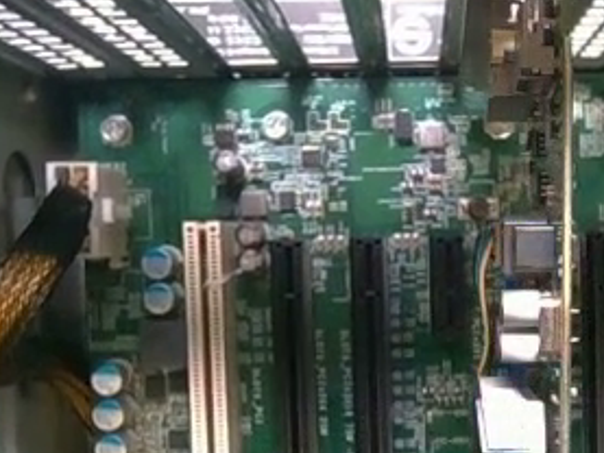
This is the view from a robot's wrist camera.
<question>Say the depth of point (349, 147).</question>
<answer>I'd estimate 23.1 cm.</answer>
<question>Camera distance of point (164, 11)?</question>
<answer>Roughly 17.9 cm from the viewpoint.</answer>
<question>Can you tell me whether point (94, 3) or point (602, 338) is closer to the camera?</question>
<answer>Point (94, 3) is nearer.</answer>
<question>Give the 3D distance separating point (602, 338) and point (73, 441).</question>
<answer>That's roughly 14.4 cm.</answer>
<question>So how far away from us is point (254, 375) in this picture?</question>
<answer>Point (254, 375) sits about 23.1 cm away.</answer>
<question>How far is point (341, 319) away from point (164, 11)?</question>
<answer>I get 9.1 cm.</answer>
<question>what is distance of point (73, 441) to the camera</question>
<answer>Roughly 23.9 cm from the viewpoint.</answer>
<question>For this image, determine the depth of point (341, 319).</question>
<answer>It's 23.0 cm away.</answer>
